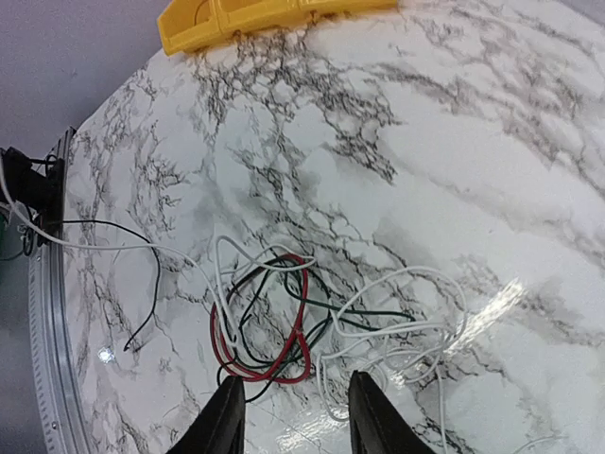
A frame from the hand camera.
Measured left/right from the fingertips, the yellow bin @ (266, 14) sits 35 millimeters left.
In the wrist view, the vertical jog that puts the tool tip in line with the yellow bin @ (266, 14) is 172 millimeters up.
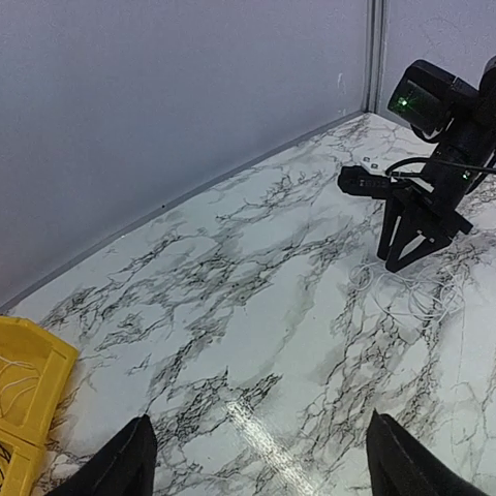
Measured left/right from the fingertips, the green light @ (401, 101) sits 148 millimeters right.
In the wrist view, the vertical jog that puts the tool tip in line with the green light @ (401, 101) is 99 millimeters up.
